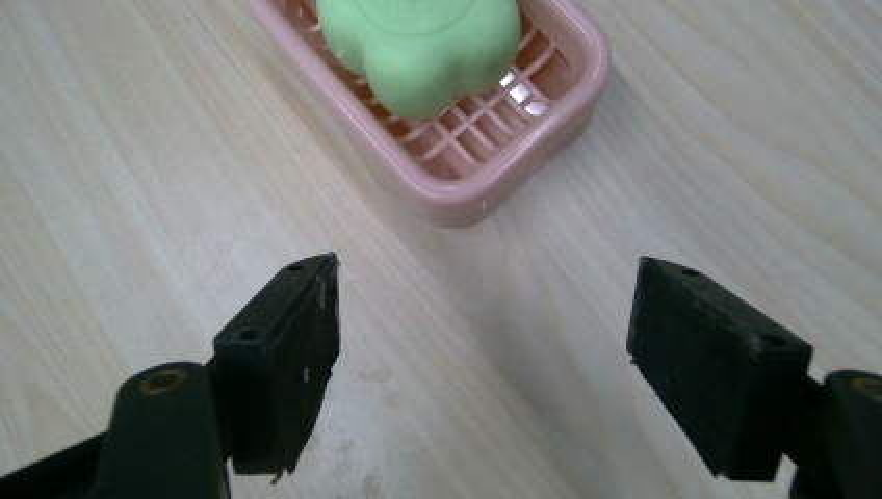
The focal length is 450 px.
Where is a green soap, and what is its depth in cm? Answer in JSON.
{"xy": [417, 48], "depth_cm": 13.3}
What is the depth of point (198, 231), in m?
0.18
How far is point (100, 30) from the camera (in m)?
0.20
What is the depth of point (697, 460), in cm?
16.2
